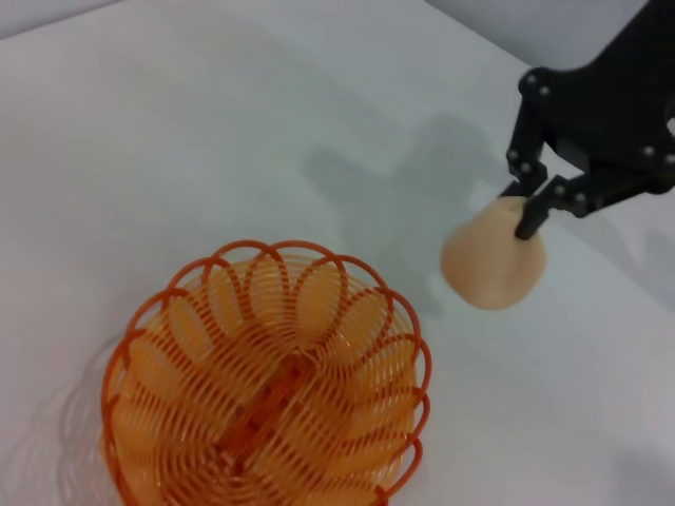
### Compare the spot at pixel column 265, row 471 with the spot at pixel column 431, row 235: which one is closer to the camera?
the spot at pixel column 265, row 471

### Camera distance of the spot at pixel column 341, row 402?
32.6 centimetres

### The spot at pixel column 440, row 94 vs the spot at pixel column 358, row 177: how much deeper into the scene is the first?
16.1 centimetres

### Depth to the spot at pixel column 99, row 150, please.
40.7 centimetres

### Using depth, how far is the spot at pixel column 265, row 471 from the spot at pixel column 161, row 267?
13.7 centimetres

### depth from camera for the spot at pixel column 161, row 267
36.5 centimetres

